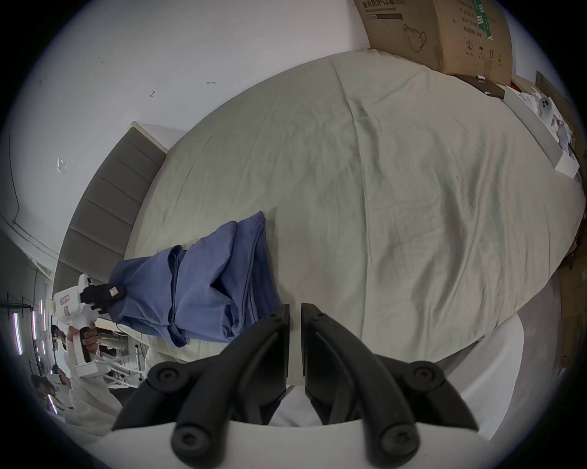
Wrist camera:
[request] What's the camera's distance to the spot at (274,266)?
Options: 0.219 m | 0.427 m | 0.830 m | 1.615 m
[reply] 0.219 m
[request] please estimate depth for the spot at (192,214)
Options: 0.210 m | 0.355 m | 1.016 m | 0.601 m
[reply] 0.355 m
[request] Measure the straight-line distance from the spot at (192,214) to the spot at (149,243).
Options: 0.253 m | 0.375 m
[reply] 0.253 m
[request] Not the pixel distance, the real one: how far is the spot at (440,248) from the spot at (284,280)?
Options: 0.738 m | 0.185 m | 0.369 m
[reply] 0.185 m
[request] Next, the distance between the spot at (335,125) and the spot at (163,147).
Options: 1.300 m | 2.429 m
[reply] 1.300 m
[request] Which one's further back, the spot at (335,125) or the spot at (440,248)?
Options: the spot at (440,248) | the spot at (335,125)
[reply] the spot at (335,125)
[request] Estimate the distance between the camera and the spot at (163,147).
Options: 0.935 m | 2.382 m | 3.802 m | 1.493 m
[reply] 0.935 m
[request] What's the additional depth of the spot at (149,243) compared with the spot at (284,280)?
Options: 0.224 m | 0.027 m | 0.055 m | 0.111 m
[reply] 0.224 m
